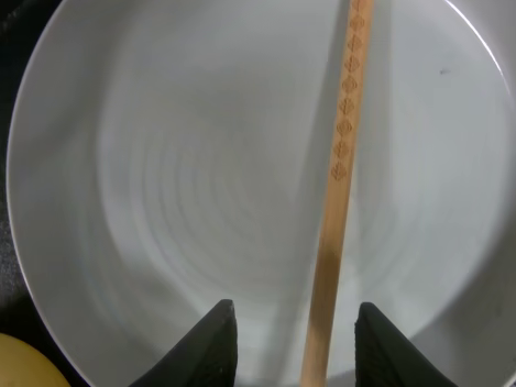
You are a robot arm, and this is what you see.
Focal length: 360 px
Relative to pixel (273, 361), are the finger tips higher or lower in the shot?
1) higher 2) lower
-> 1
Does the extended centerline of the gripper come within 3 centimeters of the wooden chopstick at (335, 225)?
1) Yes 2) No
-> 1
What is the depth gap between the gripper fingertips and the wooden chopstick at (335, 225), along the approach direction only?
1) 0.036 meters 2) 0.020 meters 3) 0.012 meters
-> 1
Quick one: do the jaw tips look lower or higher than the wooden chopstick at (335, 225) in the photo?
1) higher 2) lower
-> 2
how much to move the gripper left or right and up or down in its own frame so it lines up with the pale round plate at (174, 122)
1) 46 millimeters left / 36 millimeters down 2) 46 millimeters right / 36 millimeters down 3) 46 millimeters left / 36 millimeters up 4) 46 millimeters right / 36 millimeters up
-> 3
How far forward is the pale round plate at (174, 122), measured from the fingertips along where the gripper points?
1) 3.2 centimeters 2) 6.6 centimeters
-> 2
